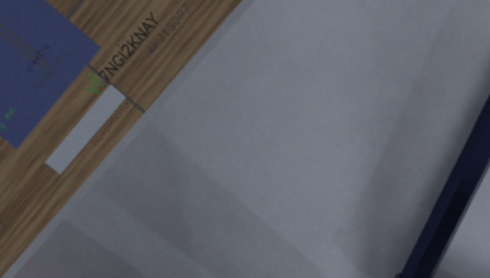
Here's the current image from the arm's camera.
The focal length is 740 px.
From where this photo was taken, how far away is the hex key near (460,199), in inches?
6.0 in.
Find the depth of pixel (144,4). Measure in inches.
34.6 in.
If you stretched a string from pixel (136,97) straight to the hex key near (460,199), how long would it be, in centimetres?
78.3 cm.
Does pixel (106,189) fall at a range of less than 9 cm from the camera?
No.
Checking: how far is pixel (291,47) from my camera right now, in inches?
6.0 in.
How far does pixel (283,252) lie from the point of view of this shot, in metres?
0.167 m.
